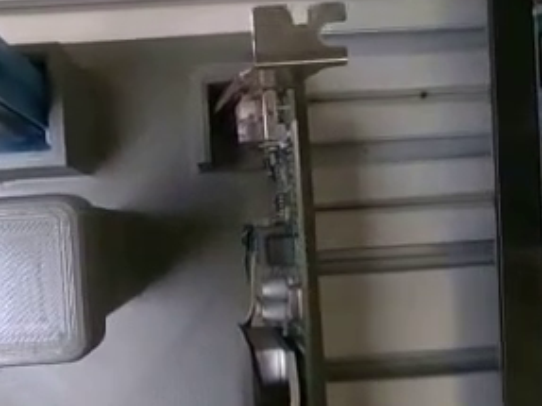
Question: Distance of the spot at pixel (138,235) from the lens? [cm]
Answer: 26.4 centimetres.

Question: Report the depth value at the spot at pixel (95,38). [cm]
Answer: 27.2 centimetres.

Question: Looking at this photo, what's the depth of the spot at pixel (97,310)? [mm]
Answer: 128 millimetres.

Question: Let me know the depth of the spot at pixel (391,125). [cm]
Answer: 27.5 centimetres.

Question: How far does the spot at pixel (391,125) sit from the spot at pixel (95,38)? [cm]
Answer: 11.3 centimetres.

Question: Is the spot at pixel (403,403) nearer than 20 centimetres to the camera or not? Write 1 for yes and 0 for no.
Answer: 0

